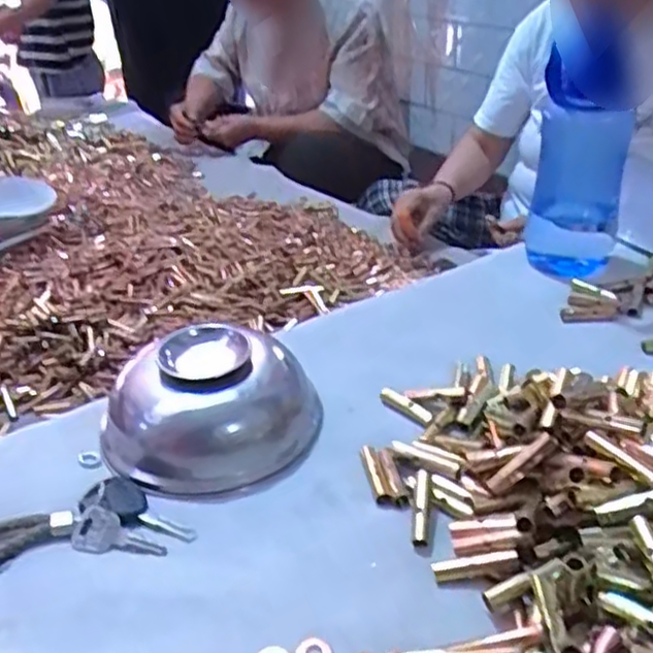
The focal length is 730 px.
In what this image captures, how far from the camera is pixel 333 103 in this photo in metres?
1.810

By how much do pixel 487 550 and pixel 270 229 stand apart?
93.7cm

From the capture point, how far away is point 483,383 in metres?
0.493

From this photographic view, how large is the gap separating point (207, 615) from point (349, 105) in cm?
162.5

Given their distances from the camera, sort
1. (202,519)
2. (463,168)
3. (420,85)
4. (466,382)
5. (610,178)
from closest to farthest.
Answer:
(202,519)
(466,382)
(610,178)
(463,168)
(420,85)

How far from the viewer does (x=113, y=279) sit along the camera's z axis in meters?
1.004

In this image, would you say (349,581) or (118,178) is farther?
(118,178)

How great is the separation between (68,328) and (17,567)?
0.554 meters

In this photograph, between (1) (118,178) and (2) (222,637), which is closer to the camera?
(2) (222,637)

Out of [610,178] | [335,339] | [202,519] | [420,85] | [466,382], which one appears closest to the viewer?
[202,519]

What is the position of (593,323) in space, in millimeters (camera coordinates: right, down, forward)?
(216, -3, 587)

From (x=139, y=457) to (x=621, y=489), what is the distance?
27.9 centimetres

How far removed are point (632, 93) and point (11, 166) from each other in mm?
1153

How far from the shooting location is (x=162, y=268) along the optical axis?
1.003m

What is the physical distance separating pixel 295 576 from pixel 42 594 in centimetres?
12.7

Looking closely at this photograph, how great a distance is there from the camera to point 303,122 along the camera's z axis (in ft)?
6.121

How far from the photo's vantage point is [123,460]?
1.497 feet

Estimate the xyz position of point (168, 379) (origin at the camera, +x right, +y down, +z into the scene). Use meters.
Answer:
(-0.097, 0.032, 0.447)

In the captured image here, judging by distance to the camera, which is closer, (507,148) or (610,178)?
(610,178)

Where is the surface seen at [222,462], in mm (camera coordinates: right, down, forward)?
(-63, 82, 437)

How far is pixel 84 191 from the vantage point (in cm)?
142.7

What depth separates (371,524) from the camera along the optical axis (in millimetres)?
407

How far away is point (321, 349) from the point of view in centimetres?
55.2
